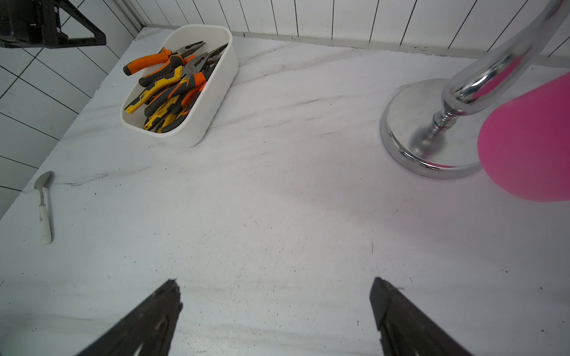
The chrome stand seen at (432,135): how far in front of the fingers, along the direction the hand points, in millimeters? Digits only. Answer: 214
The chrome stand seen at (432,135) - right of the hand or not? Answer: yes
